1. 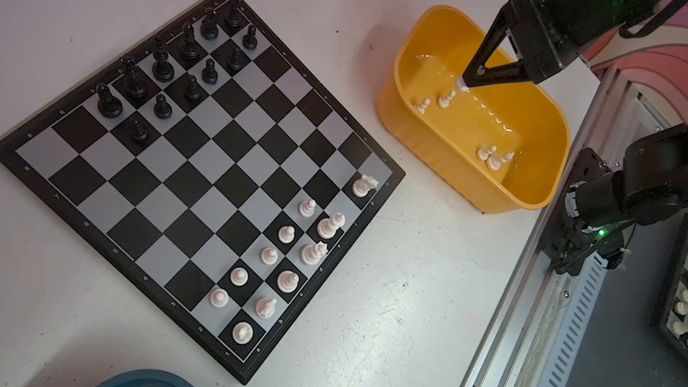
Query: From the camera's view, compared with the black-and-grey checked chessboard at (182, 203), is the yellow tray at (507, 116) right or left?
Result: Right
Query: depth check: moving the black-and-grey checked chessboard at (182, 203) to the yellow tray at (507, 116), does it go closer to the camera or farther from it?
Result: Farther
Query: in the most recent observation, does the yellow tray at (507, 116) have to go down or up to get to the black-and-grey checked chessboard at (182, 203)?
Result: Down
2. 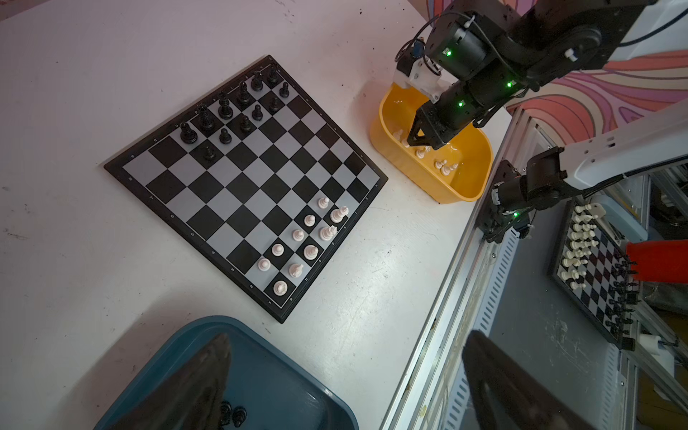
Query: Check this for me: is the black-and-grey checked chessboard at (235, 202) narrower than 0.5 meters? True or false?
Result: True
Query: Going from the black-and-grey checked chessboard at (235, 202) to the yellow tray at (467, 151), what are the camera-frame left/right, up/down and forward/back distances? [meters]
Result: Right 0.417 meters, up 0.109 meters, forward 0.189 meters
